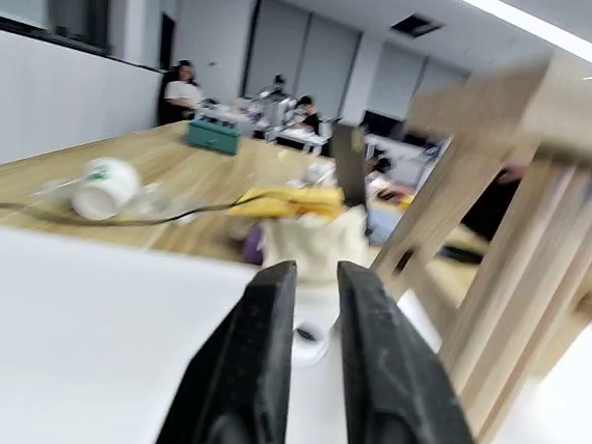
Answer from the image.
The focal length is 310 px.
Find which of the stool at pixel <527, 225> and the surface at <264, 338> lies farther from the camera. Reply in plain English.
Of the stool at pixel <527, 225> and the surface at <264, 338>, the more distant from the viewpoint is the stool at pixel <527, 225>.
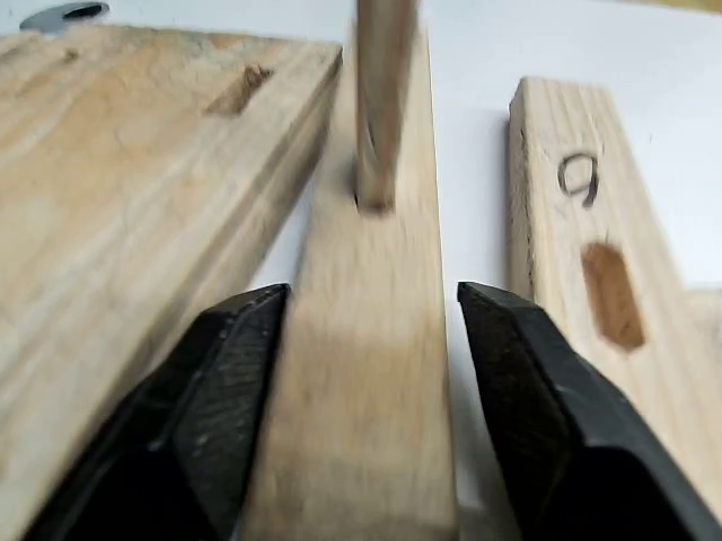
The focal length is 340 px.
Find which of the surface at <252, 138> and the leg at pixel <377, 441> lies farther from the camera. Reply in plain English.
Of the surface at <252, 138> and the leg at pixel <377, 441>, the more distant from the viewpoint is the surface at <252, 138>.
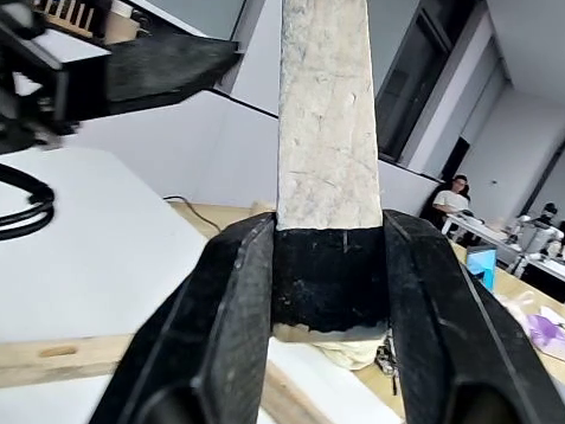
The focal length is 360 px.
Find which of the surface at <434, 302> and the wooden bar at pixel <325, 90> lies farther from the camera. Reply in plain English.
Of the surface at <434, 302> and the wooden bar at pixel <325, 90>, the more distant from the viewpoint is the wooden bar at pixel <325, 90>.
